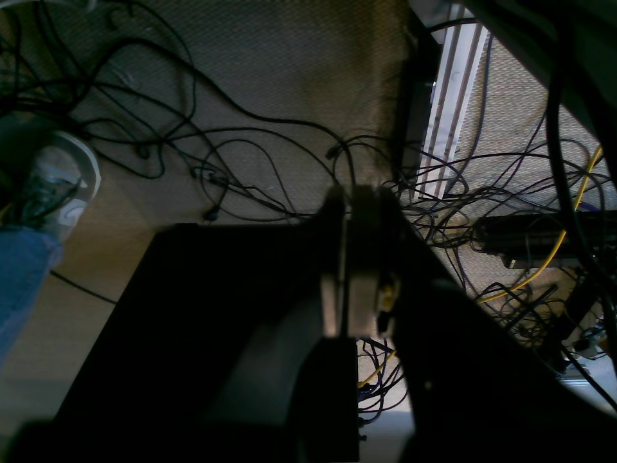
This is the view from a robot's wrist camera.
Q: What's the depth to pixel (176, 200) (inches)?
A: It's roughly 31.6 inches from the lens.
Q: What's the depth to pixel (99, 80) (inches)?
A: It's roughly 25.1 inches from the lens.
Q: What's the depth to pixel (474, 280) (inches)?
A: It's roughly 35.0 inches from the lens.
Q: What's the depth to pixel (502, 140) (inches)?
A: It's roughly 24.5 inches from the lens.
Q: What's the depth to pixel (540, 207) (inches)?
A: It's roughly 27.8 inches from the lens.
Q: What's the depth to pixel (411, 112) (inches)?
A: It's roughly 22.2 inches from the lens.
